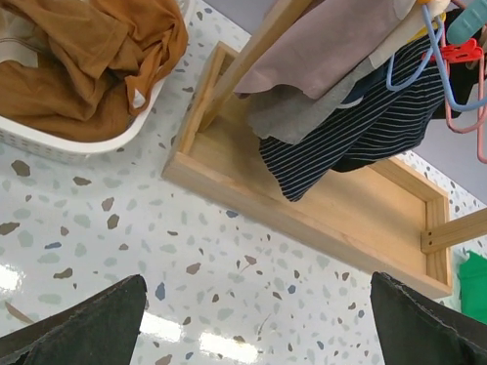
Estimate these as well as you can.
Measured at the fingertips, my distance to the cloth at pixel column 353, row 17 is 25.4 cm.
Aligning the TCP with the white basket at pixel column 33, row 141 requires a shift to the left.
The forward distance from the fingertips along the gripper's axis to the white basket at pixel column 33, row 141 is 21.5 cm.
